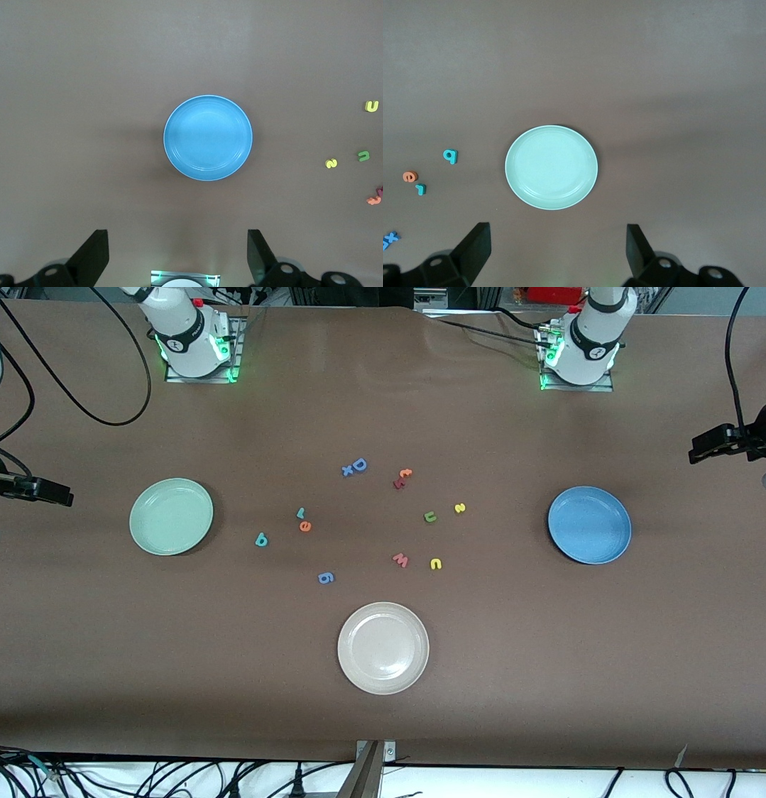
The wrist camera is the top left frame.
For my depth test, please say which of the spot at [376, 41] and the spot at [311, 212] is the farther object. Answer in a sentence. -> That would be the spot at [311, 212].
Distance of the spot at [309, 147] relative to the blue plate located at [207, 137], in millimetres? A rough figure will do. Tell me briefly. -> About 243 mm.
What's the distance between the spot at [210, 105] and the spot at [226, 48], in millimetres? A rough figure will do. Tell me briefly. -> Straight line: 122 mm.
